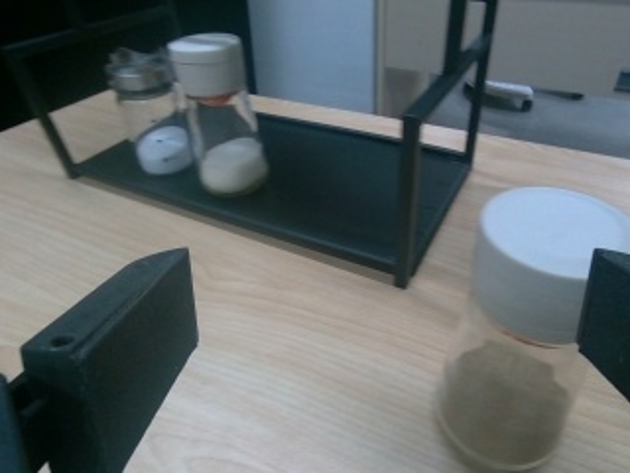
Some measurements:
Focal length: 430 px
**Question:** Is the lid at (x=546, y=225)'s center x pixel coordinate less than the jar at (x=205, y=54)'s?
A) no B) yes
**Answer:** A

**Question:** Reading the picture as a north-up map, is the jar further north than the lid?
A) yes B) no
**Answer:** A

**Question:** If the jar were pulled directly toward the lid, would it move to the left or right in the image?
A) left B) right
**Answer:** B

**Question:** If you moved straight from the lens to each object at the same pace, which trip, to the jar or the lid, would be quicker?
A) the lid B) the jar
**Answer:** A

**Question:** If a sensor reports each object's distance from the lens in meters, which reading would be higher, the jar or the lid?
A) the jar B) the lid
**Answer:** A

